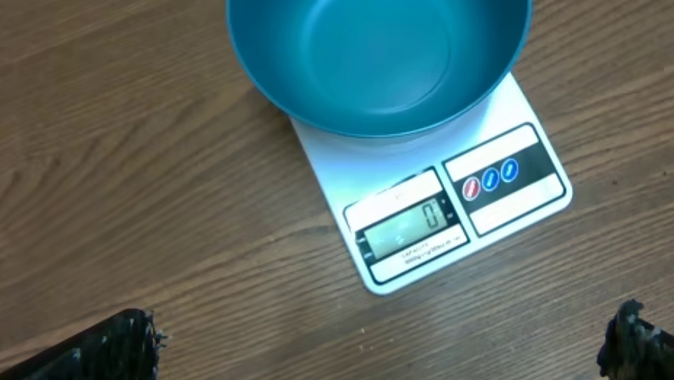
How far would I have to move to get from the surface at 296,112 to the surface at 123,318 in a straight line? Use centimetres. Tell me briefly.
Close to 16.8cm.
Distance between the surface at 408,232 and the surface at 580,227 please
Use centimetres. Tell me briefly.
I'd say 12.0cm.
Looking at this photo, what's the depth of the surface at 296,112? Use centimetres. Tell me briefly.
The camera is 24.7cm from the surface at 296,112.
How much is the distance from the surface at 396,184 to the surface at 658,115? Use centimetres. Tell me briefly.
Roughly 20.0cm.
